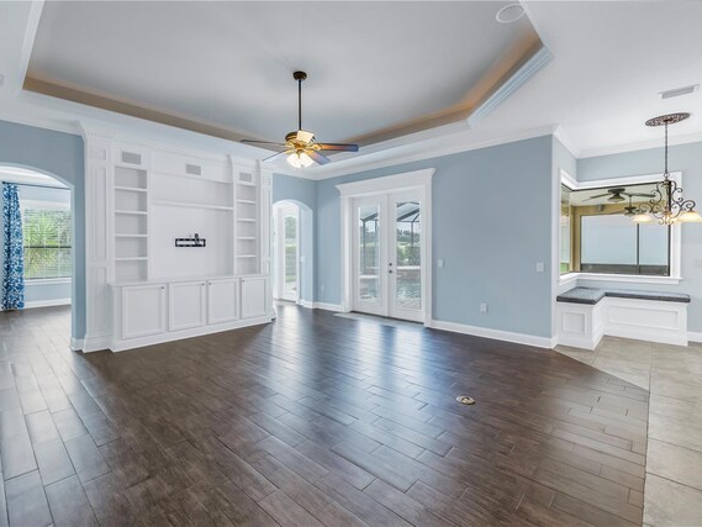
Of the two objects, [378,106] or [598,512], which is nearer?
[598,512]

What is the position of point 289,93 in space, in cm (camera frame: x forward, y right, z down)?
(417, -73, -200)

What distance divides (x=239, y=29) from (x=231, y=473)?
333 centimetres

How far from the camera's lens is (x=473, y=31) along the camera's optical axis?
2.99 m

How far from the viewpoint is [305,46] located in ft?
10.4

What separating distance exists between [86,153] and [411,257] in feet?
16.9

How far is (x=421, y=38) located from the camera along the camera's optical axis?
10.2ft

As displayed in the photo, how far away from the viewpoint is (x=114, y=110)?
4.41 m

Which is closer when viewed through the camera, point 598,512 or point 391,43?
point 598,512

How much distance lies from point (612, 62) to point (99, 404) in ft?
17.5

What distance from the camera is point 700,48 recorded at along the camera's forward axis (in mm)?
2905

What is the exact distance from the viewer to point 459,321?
5.73m

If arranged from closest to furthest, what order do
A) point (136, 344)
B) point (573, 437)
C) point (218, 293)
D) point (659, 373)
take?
point (573, 437) < point (659, 373) < point (136, 344) < point (218, 293)

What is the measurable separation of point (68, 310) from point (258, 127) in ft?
19.9

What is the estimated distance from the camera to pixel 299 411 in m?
2.97

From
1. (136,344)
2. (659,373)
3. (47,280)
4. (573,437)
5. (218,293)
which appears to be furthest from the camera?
(47,280)

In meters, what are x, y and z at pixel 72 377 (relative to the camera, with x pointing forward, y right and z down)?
(3.67, -2.94, 1.20)

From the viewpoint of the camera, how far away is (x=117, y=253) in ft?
16.3

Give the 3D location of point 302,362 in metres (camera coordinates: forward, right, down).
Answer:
(4.23, -0.58, 1.18)

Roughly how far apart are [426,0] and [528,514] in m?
3.33

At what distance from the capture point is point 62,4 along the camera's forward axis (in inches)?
103

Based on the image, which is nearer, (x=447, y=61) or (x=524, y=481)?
(x=524, y=481)

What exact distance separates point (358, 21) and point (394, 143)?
2.77 meters
